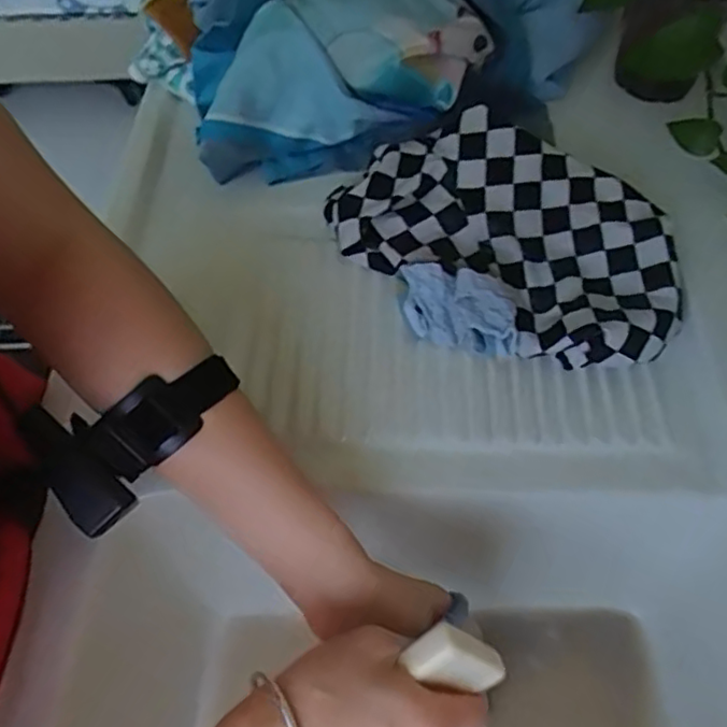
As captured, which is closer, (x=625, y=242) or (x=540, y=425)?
(x=540, y=425)

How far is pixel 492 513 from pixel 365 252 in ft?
0.746

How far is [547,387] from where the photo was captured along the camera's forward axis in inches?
18.89

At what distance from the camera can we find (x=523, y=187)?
53.3 centimetres

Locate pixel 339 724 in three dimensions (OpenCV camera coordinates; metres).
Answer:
(-0.010, 0.157, 0.286)

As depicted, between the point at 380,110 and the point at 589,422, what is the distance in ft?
1.055

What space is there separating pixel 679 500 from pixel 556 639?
0.564 feet

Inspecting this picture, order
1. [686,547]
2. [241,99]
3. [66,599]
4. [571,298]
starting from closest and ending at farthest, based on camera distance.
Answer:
1. [66,599]
2. [686,547]
3. [571,298]
4. [241,99]

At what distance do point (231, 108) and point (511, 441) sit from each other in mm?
359

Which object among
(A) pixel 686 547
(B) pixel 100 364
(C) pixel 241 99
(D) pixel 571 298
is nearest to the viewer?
(B) pixel 100 364

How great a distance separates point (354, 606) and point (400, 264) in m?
0.269

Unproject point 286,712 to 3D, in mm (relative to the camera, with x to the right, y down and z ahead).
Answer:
(-32, 148, 282)

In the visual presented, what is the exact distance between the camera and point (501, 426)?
0.459 metres

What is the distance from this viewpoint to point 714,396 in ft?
1.520

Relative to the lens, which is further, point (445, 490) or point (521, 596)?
point (521, 596)

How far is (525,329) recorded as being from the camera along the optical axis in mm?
483

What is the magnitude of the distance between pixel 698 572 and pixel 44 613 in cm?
42.7

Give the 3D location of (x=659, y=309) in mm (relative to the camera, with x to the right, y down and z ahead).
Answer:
(217, -40, 469)

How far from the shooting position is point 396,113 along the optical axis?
584 millimetres

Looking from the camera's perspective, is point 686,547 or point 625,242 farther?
point 625,242

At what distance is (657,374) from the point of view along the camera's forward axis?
1.597ft

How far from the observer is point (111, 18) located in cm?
228.6

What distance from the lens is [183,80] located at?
0.663 meters
